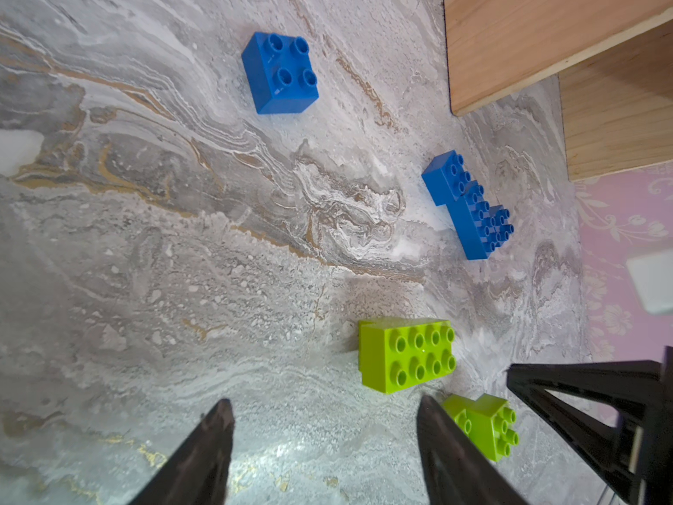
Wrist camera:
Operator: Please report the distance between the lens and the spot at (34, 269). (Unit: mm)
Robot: About 102 mm from the camera.
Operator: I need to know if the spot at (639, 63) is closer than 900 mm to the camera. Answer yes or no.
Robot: Yes.
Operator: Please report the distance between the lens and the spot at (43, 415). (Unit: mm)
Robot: The camera is 101 mm from the spot at (43, 415).
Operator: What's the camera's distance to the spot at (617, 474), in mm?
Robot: It's roughly 175 mm from the lens.
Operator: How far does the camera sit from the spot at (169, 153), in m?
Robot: Its depth is about 0.132 m.
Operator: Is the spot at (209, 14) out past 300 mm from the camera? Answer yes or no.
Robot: No.
